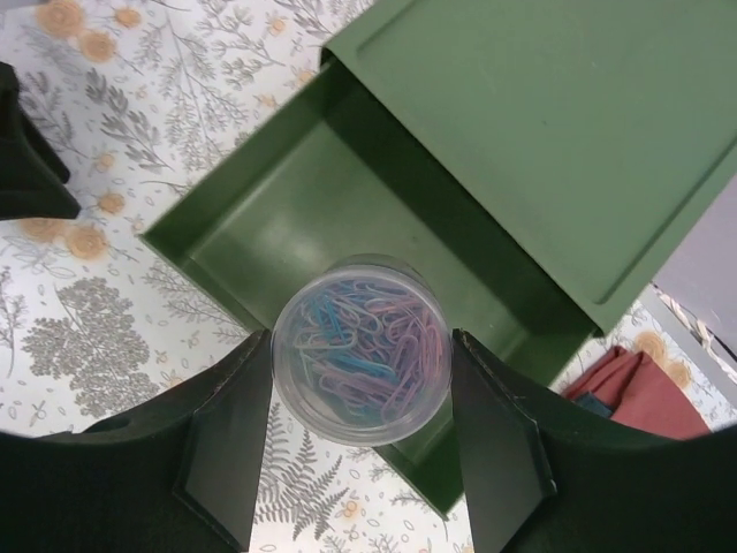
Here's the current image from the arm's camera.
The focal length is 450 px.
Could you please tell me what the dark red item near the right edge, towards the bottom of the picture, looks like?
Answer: It looks like a piece of folded dark red cloth.
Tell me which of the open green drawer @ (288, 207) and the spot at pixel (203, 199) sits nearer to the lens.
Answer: spot at pixel (203, 199)
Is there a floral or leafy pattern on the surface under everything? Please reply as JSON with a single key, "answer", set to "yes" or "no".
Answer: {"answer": "yes"}
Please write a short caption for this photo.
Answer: Gripper holding a tub over a drawer
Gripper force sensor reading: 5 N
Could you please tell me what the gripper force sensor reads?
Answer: The gripper force sensor reads 5 N.
